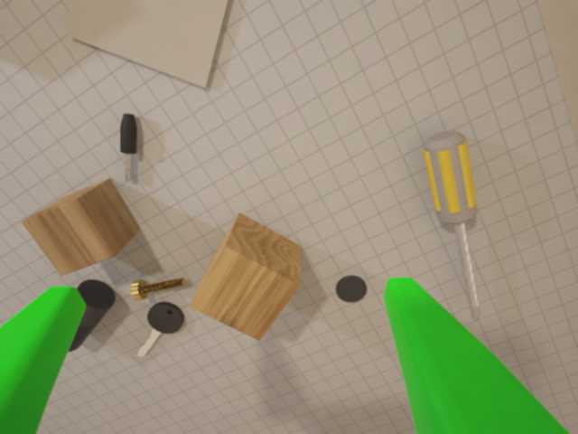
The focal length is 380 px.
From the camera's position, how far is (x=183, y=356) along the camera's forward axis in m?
0.297

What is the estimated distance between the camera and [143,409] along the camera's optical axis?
0.322 m

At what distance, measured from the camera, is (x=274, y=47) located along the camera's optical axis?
0.675ft

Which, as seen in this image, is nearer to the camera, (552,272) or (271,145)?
(271,145)

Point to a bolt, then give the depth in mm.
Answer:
(144, 287), 261 mm

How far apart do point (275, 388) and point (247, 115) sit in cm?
21.6

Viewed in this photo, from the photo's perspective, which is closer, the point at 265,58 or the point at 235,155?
the point at 265,58

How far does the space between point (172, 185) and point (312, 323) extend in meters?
0.139

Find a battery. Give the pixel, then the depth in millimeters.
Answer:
(95, 310), 252 millimeters

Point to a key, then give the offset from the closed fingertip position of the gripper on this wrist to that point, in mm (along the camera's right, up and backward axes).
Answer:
(163, 322), offset (-75, -53, -156)

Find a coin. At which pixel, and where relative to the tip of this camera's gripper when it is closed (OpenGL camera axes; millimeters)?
(350,288), offset (61, -25, -140)

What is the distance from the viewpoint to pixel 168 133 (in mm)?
227

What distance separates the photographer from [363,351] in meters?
0.287

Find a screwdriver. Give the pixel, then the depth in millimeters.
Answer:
[454,195], 211 millimeters

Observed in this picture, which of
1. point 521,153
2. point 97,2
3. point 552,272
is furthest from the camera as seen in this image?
point 552,272

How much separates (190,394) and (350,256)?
182mm

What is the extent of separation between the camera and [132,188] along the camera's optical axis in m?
0.242

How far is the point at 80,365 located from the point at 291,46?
0.289 m

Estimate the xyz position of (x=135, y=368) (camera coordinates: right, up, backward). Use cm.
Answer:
(-12.3, -12.1, -30.4)

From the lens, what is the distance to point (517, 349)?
0.921 ft

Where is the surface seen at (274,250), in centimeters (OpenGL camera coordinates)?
(-0.9, -2.0, -22.9)

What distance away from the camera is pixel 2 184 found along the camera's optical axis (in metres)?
0.245

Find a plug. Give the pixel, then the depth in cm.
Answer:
(128,142), 22.1 cm
